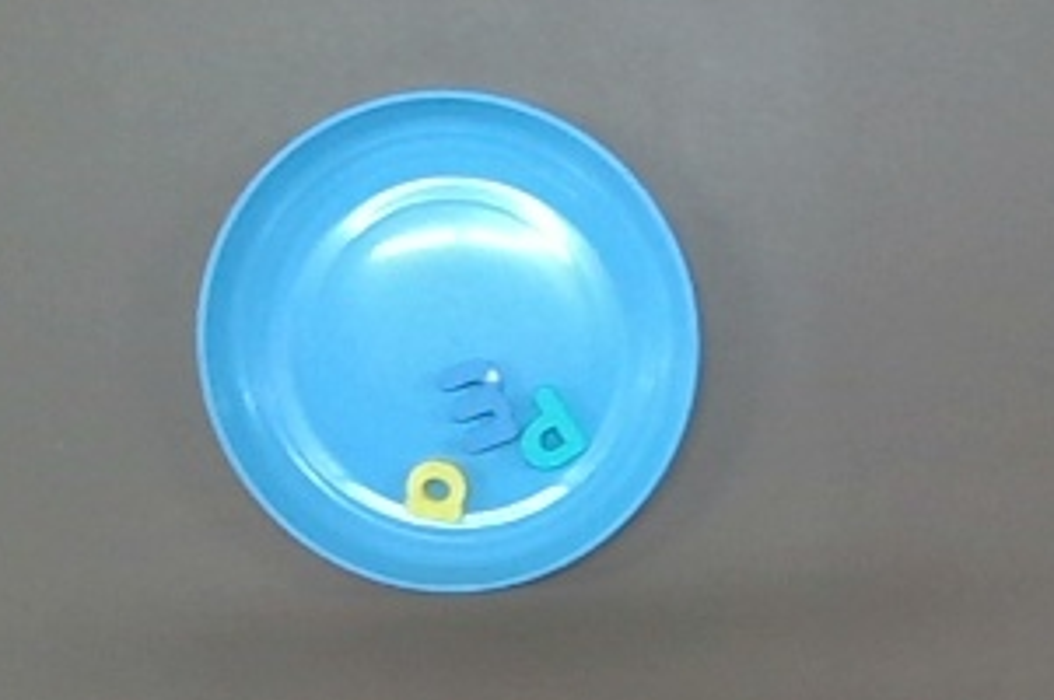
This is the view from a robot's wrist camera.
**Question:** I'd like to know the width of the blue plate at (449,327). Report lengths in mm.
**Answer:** roughly 197 mm

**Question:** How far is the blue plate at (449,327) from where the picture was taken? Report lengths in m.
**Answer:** Roughly 0.557 m from the viewpoint.

